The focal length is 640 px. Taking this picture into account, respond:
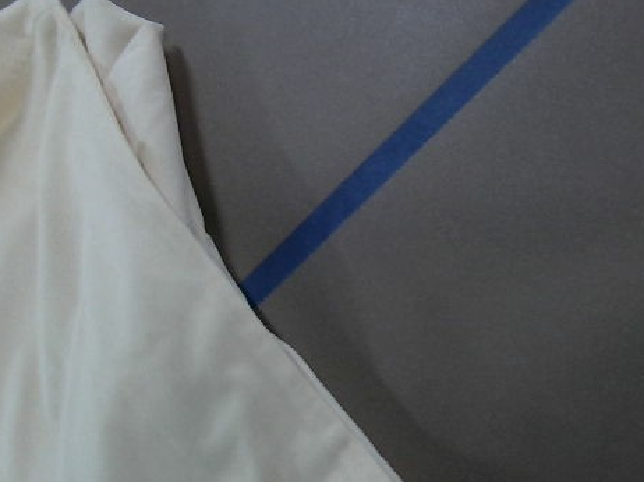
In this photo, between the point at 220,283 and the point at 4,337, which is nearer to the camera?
the point at 220,283

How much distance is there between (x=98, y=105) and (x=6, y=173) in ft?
0.18

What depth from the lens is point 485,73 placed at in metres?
0.19

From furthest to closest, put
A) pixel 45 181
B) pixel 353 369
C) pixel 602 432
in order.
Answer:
pixel 45 181 > pixel 353 369 > pixel 602 432

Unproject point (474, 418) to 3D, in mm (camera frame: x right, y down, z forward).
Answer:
(42, 49, 176)

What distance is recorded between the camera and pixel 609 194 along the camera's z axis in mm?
169

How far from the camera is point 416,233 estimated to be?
0.624 ft

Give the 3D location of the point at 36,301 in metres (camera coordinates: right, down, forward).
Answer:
(-0.104, 0.022, 0.241)

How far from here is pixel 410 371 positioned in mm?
185

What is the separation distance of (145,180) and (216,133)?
3.0 cm

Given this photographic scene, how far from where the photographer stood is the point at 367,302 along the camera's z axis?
194 mm

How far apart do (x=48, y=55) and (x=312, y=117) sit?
0.368 ft

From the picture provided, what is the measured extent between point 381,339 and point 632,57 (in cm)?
10.6

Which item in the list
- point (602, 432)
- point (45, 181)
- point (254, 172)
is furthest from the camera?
point (45, 181)

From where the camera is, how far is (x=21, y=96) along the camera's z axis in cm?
25.4

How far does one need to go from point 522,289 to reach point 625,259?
0.03 metres

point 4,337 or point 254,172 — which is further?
point 4,337

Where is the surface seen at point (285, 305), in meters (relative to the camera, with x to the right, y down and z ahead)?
(-0.012, 0.020, 0.205)

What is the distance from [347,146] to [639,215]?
87 mm

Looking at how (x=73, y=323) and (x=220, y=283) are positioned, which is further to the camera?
(x=73, y=323)

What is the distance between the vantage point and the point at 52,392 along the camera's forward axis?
0.23 meters

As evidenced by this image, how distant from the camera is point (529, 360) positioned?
17.2cm

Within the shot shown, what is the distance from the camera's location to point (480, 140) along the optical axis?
0.19 m
